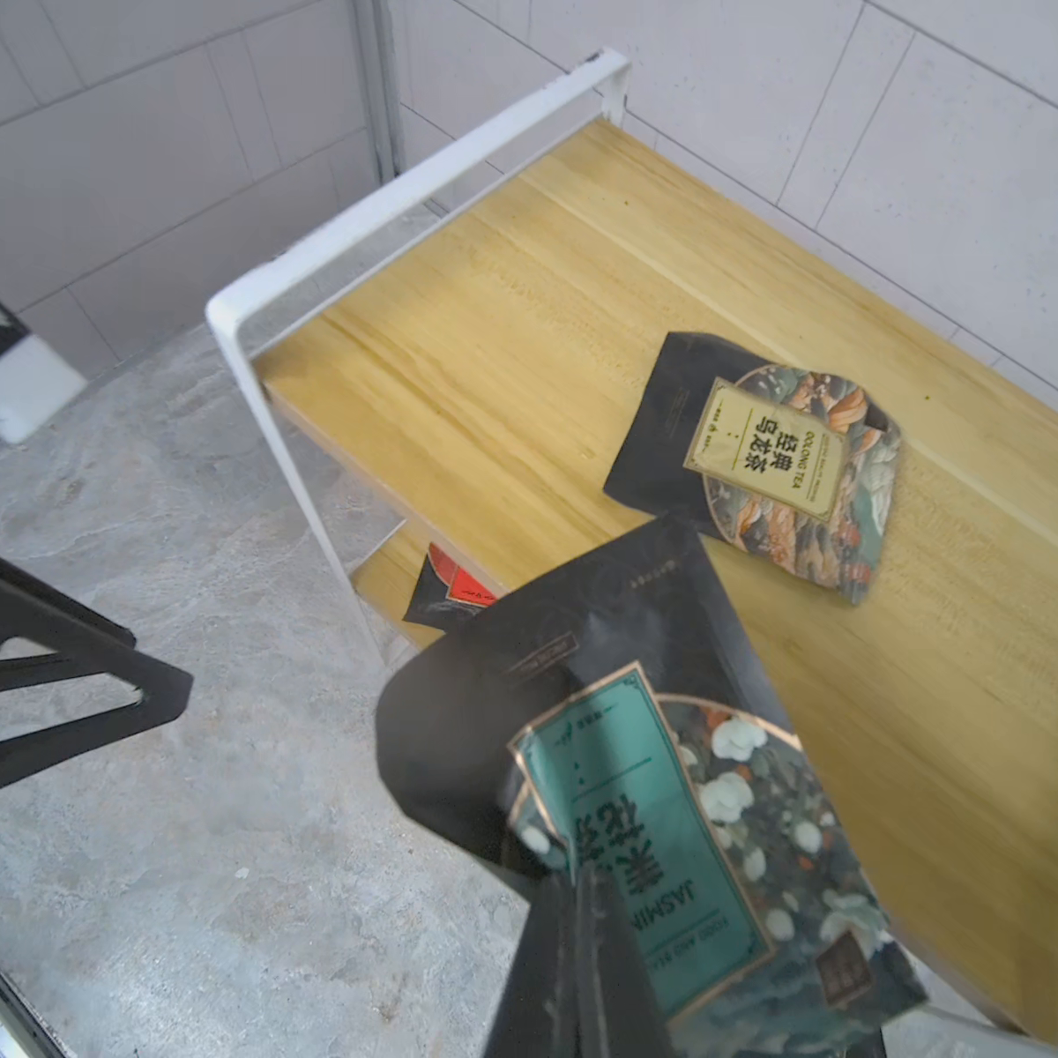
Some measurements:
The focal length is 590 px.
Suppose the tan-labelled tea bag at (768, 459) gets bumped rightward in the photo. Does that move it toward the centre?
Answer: no
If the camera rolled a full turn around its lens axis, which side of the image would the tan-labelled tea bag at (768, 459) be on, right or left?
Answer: right
